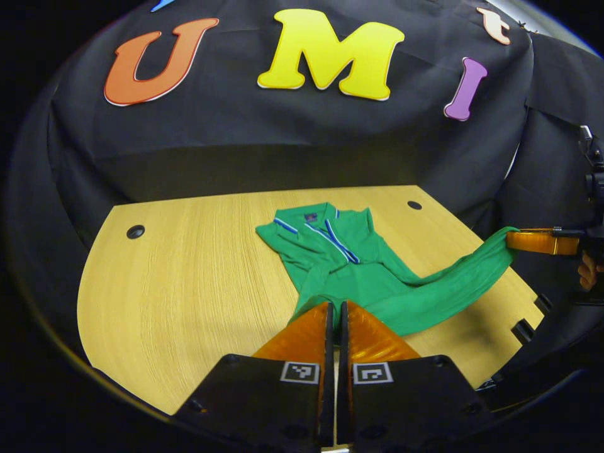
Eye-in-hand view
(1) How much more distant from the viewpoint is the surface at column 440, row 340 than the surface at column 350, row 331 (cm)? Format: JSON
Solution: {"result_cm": 12.7}
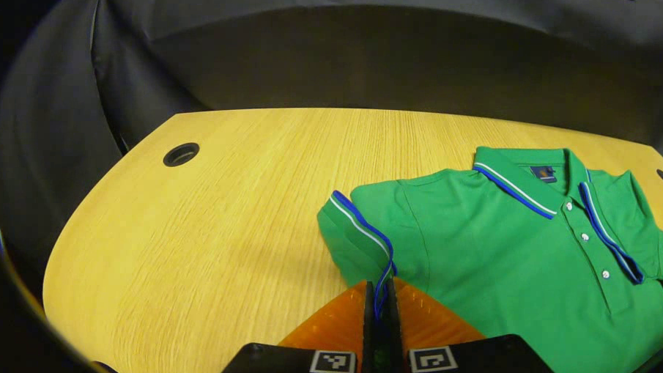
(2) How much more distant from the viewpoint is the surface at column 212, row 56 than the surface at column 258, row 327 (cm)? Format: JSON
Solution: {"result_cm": 12.6}
